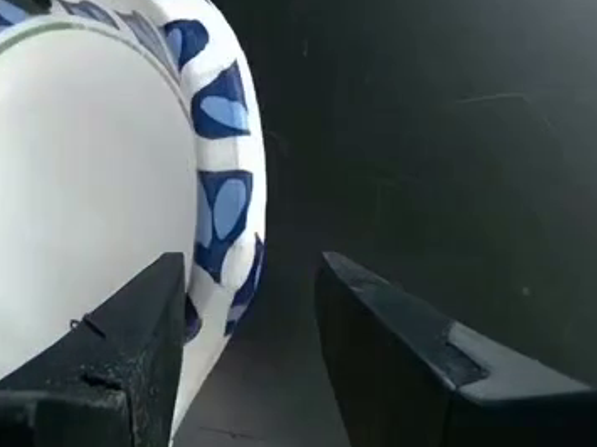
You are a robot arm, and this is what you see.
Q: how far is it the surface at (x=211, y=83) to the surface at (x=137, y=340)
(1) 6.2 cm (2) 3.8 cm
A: 1
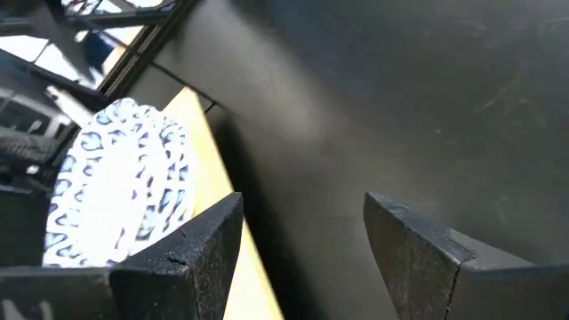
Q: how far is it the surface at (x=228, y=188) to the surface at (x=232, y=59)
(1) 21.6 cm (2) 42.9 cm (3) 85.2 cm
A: 1
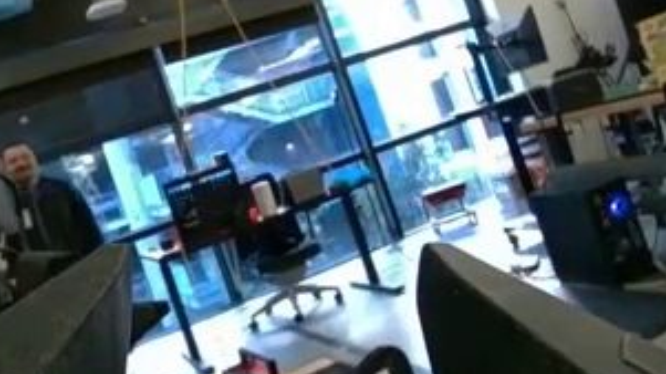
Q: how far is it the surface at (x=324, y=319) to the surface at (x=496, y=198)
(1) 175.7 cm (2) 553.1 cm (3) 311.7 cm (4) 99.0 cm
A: 1
